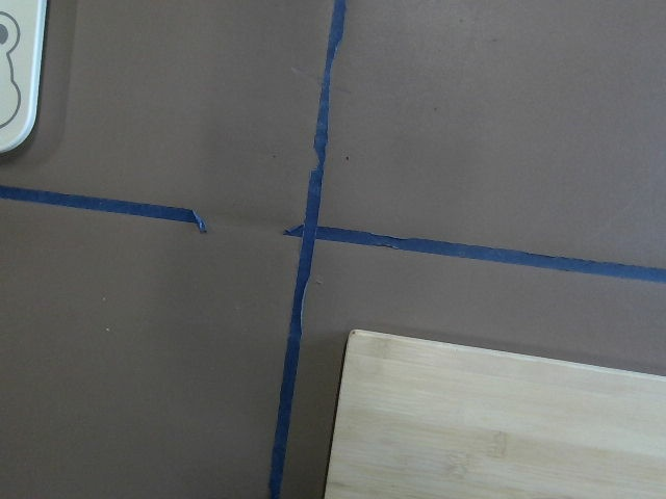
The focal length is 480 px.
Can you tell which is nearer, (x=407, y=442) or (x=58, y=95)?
(x=407, y=442)

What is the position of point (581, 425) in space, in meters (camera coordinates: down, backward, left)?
(0.125, -0.338, -0.174)

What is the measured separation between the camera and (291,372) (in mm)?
364

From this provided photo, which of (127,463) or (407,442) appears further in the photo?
(127,463)

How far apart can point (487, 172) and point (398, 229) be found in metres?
0.078

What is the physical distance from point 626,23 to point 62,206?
445 mm

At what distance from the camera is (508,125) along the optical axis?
0.354 m

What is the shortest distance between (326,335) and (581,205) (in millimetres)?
211

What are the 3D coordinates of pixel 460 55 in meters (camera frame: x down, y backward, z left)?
(-0.142, -0.356, -0.093)

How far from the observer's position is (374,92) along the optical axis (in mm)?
359

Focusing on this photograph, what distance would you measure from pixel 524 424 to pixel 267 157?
0.268m

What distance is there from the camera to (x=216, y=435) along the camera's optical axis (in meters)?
0.367

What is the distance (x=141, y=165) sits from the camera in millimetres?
369

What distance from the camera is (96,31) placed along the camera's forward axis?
1.214ft

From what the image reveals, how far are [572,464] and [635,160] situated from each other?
222 millimetres

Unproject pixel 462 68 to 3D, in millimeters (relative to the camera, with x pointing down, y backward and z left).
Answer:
(-133, -356, -95)

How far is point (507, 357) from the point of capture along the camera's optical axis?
34.2 centimetres

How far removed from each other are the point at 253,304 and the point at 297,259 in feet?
0.156

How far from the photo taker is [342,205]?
0.361 meters

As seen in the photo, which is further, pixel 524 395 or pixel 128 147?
pixel 128 147

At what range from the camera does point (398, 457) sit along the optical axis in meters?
0.343
